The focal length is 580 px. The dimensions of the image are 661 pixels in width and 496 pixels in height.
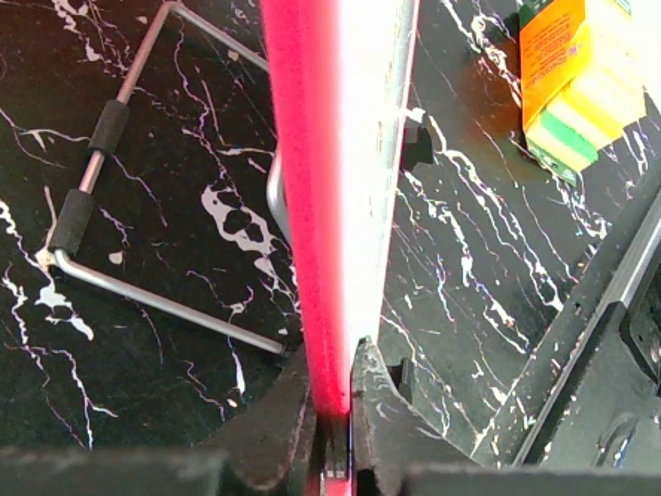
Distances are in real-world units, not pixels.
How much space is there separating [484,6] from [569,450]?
0.363m

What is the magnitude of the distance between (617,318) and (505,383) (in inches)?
6.12

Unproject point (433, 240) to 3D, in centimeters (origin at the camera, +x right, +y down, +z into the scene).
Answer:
(6.5, -0.4, 36.3)

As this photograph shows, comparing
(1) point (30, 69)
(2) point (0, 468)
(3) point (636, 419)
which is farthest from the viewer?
(3) point (636, 419)

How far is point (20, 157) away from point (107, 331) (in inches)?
3.05

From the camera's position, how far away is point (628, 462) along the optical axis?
400 millimetres

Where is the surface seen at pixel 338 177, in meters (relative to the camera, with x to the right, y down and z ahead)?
(0.001, -0.007, 0.062)

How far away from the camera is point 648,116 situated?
649mm

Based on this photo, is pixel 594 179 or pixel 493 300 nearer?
pixel 493 300

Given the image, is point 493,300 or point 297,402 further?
point 493,300

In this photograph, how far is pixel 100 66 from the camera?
268 millimetres

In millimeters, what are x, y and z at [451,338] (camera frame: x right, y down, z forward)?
(72, 54, 342)

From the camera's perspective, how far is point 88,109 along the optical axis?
0.257m

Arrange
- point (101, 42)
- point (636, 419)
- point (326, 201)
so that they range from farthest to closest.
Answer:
point (636, 419)
point (101, 42)
point (326, 201)

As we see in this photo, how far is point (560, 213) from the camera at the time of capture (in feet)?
1.517

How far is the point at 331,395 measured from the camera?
99 mm

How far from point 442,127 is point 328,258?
0.356 m

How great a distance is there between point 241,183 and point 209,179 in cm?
1.8

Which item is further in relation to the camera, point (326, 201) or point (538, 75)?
point (538, 75)

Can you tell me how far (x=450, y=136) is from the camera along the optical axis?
0.409m

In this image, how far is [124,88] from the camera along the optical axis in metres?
0.269

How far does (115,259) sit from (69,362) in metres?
0.046

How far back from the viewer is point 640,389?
441 mm
